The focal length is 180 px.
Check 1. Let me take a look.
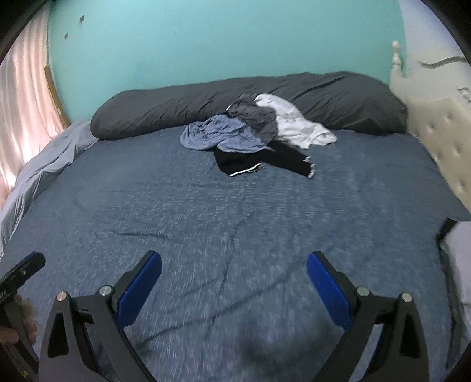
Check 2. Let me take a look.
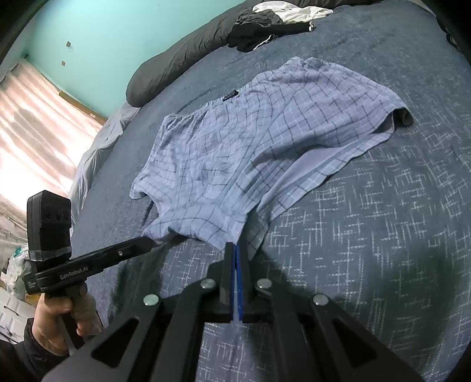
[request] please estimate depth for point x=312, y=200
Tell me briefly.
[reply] That's 12.7cm.
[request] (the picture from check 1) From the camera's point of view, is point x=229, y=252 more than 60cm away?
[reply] no
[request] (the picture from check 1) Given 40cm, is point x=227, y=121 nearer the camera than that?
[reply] no
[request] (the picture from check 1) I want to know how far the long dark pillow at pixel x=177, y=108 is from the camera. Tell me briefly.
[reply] The camera is 73.2cm from the long dark pillow at pixel x=177, y=108.
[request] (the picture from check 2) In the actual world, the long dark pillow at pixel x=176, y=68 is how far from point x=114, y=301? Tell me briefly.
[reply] roughly 108.5cm
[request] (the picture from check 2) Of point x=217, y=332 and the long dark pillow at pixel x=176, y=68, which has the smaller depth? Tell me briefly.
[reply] Pretty sure it's point x=217, y=332.
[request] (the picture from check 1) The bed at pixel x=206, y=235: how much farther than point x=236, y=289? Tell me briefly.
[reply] Around 8.6cm deeper.
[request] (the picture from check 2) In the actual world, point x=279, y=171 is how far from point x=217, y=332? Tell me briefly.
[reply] Estimated: 14.7cm.
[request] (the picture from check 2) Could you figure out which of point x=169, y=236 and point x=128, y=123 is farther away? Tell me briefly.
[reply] I'd go with point x=128, y=123.
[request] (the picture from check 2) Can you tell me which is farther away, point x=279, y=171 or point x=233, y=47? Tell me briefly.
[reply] Probably point x=233, y=47.
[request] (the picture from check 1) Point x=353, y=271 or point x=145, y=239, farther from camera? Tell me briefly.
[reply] Point x=145, y=239 is the farther one.
